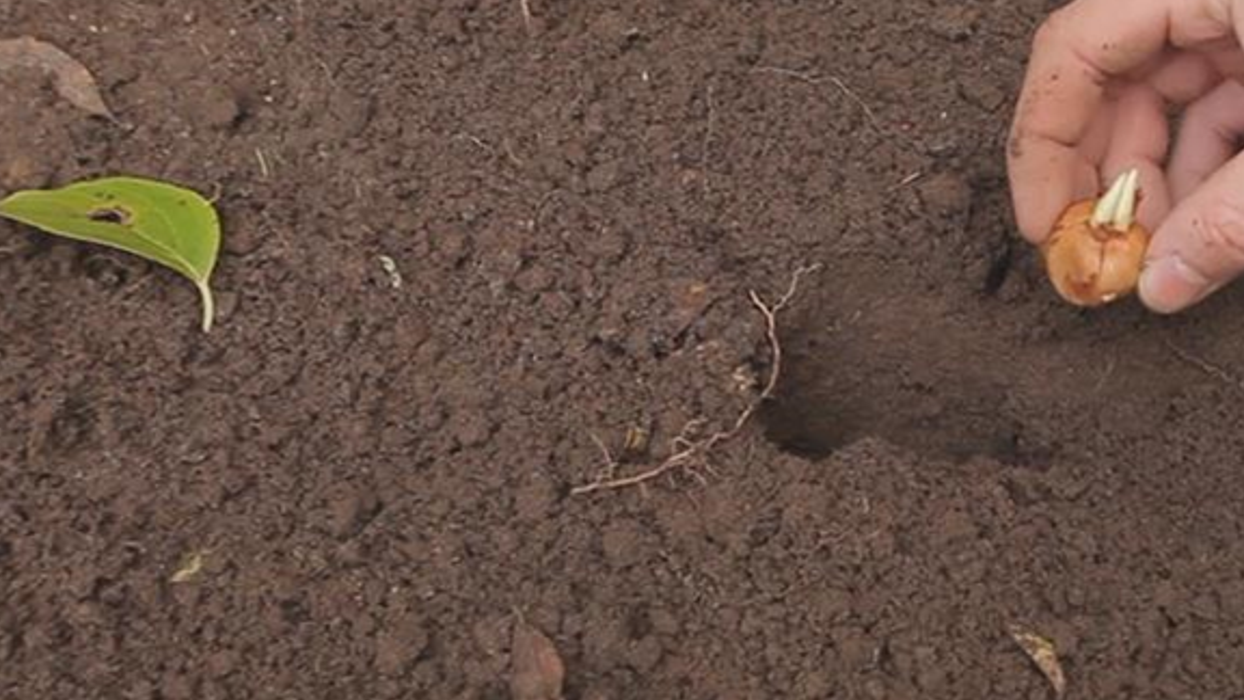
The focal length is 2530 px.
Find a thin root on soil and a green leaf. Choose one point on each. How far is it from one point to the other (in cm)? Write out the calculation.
Thin root on soil: at (713, 439), depth ≈ 60.9 cm
Green leaf: at (130, 223), depth ≈ 60.6 cm
Gap in the image plane ≈ 14.9 cm
Depth gap = 60.9 − 60.6 = 0.3 cm
Straight-line distance = √(gap in the image plane² + depth gap²) = √(14.9² + 0.3²) = 14.9 cm
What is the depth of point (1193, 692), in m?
0.581
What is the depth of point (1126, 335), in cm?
64.3
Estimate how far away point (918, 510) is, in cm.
60.1
